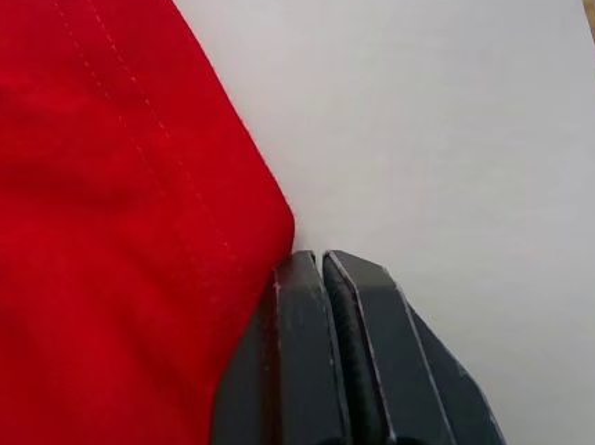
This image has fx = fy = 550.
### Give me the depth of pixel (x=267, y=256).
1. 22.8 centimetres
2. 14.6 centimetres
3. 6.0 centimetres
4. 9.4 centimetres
4

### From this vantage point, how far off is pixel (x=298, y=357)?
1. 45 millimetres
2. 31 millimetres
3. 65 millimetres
3

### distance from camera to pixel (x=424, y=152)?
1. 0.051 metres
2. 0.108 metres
2

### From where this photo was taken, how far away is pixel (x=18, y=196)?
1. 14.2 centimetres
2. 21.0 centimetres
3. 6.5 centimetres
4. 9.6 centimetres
4

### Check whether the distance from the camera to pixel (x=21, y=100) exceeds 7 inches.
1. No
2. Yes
1

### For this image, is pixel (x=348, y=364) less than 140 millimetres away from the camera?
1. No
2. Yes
2

